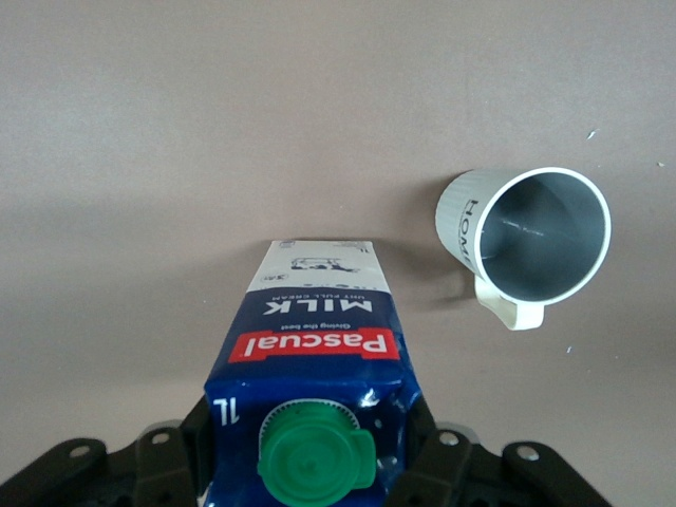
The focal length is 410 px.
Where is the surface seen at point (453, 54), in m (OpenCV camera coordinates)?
(0.084, -0.152, 0.303)

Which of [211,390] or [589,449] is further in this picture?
[589,449]

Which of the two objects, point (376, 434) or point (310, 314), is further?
point (310, 314)

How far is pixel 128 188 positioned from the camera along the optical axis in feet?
1.029

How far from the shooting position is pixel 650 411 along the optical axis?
384mm

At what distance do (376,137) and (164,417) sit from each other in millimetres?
301

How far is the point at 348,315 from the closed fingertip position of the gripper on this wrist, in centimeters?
4.1

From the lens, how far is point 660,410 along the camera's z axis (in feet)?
1.262

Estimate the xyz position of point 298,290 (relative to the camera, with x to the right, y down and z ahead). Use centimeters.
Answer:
(-2.0, 1.5, 19.3)

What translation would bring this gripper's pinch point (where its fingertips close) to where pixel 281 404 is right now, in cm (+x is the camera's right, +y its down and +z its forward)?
(-0.7, -1.9, -4.3)

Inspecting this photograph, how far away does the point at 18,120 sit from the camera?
0.299 m

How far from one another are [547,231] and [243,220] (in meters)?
0.228

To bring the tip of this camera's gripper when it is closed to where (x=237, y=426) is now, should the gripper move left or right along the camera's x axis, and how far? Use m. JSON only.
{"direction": "left", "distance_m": 0.021}

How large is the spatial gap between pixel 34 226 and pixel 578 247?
0.396 metres

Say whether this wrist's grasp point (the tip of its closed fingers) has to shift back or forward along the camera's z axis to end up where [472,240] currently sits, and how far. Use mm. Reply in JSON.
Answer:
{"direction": "forward", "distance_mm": 80}

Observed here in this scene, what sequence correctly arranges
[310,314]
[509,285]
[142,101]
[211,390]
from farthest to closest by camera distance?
[142,101] → [509,285] → [310,314] → [211,390]

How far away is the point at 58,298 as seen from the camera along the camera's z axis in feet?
1.086

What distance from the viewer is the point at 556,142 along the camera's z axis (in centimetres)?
32.1

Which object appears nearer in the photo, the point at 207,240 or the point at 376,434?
the point at 376,434

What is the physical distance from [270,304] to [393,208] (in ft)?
0.585

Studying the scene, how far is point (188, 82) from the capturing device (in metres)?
0.299

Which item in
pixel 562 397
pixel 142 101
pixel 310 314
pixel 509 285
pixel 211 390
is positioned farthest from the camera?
pixel 562 397

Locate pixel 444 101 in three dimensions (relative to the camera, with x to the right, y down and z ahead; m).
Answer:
(0.078, -0.119, 0.310)

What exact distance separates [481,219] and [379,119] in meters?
0.123

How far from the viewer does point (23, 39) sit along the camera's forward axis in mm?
287

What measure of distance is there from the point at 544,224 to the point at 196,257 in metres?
0.267

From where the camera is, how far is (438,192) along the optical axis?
1.069 feet
